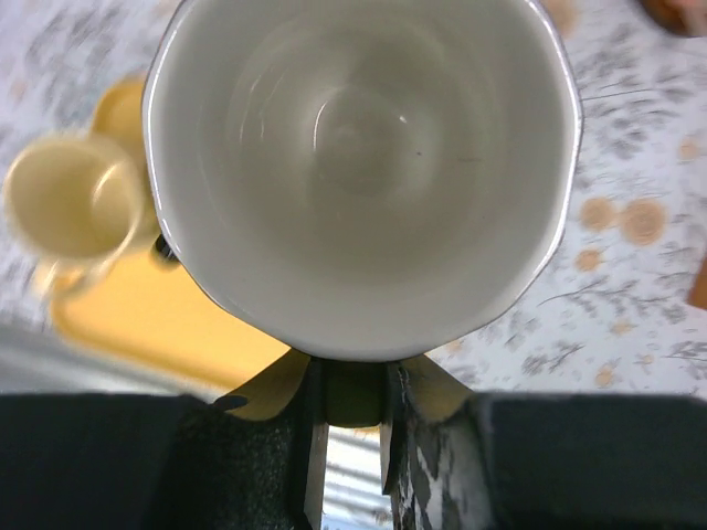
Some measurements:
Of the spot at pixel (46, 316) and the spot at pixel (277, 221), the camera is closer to the spot at pixel (277, 221).
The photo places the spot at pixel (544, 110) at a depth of 0.082 m.
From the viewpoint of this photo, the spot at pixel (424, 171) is 0.113 m away.
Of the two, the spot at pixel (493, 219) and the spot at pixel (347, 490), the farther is the spot at pixel (347, 490).
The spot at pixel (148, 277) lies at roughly 0.354 m from the camera.
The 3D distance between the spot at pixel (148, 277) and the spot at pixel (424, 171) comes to 0.308 m.
